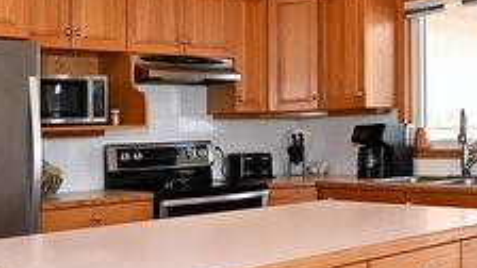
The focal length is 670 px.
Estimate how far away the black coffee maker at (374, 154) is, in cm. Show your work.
Edge pixels: (372, 123), (372, 178)
True span ≈ 37.7 cm
Span in pixels = 178 - 123 = 55 px
Distance from the camera = focal length · true span / span in pixels = 670 · 37.7 / 55 = 459.3 cm
